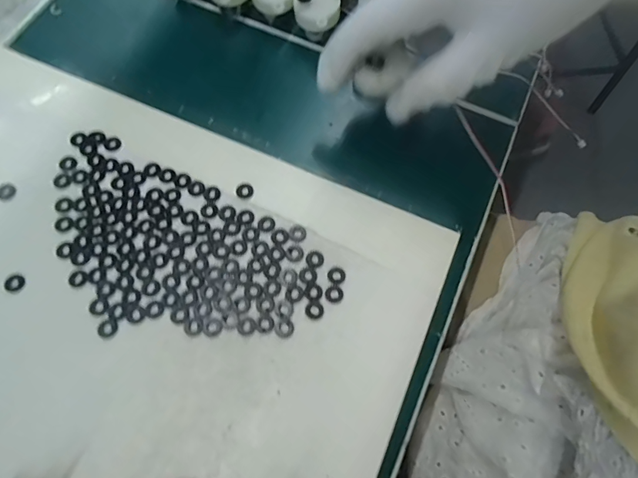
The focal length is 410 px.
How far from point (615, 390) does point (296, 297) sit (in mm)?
175

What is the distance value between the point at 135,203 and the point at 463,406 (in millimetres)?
297

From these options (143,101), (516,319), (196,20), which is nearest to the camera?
(143,101)

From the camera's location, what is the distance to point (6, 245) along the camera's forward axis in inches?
9.54

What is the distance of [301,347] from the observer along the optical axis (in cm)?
22.6

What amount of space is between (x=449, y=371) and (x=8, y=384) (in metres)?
0.300

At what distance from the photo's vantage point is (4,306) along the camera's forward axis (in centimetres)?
23.0

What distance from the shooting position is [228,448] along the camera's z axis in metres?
0.207

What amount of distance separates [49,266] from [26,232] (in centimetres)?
2.8

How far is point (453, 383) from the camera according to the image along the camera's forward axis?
341 millimetres

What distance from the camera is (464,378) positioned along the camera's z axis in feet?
1.101

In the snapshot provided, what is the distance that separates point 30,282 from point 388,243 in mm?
207

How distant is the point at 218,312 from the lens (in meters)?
0.231

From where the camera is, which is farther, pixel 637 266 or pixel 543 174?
pixel 543 174

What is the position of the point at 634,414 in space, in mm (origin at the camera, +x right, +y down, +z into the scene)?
(153, 86, 201)

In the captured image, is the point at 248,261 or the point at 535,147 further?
the point at 535,147

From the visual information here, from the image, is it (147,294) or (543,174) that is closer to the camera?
(147,294)

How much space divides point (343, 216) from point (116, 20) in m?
0.227

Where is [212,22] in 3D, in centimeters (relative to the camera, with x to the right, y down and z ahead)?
(-8.0, -16.2, 31.0)

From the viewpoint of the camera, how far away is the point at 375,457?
20.9 centimetres

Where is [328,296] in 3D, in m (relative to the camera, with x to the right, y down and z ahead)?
(0.006, 0.033, 0.236)

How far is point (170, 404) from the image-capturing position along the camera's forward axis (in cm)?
21.4

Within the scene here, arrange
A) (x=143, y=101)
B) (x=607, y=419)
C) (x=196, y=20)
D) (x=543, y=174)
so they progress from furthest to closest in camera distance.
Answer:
(x=543, y=174) > (x=196, y=20) > (x=143, y=101) > (x=607, y=419)
